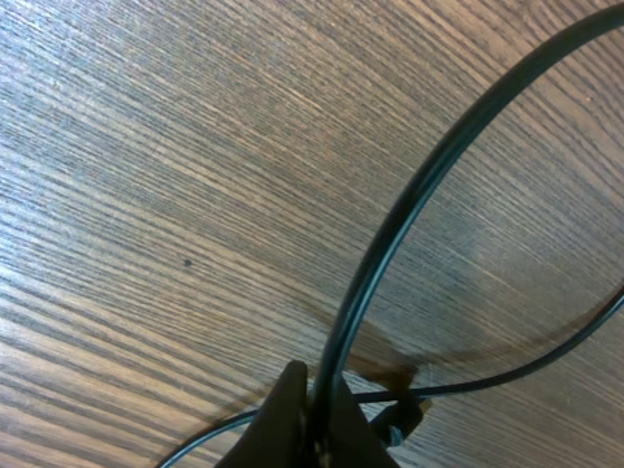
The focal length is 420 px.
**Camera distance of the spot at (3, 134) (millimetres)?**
108

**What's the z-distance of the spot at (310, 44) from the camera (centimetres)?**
11.5

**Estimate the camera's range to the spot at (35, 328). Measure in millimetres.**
125

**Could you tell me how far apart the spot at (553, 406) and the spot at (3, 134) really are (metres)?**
0.219

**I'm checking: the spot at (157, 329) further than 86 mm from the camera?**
yes

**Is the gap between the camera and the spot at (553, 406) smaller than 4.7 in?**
no

